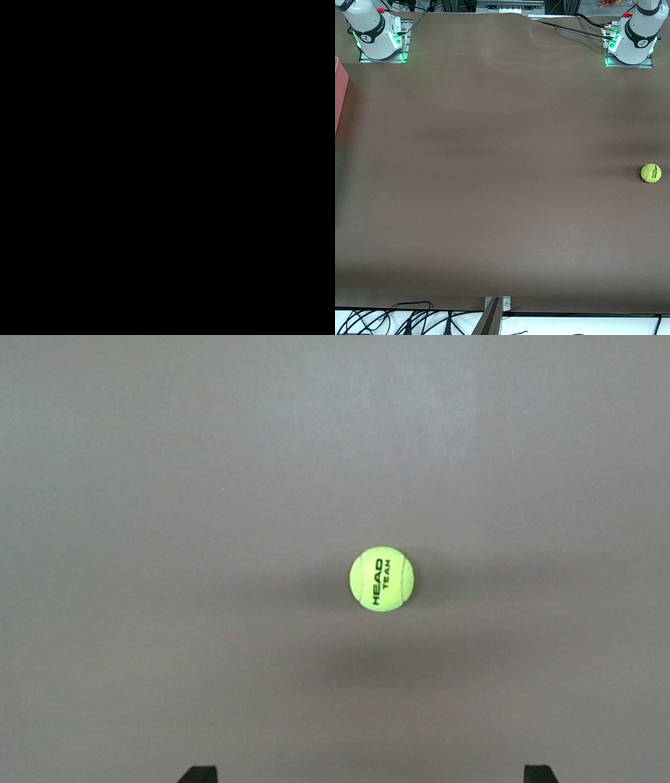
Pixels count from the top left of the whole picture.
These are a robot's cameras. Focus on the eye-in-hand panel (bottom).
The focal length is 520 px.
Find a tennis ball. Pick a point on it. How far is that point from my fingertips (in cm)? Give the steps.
Where the fingertips would meet: pixel (372, 776), depth ≈ 16.4 cm
Tennis ball: pixel (381, 581), depth ≈ 50.8 cm
Forward = object depth - fingertip depth = 50.8 - 16.4 = 34.4 cm
Right of the fingertips ≈ -1.3 cm
Down from the fingertips ≈ -6.1 cm
Straight-line distance = √(forward² + right² + down²) = √(34.4² + (-1.3)² + (-6.1)²) = 35.0 cm
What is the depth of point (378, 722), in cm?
60.5
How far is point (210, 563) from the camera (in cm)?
56.8
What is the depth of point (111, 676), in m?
0.595
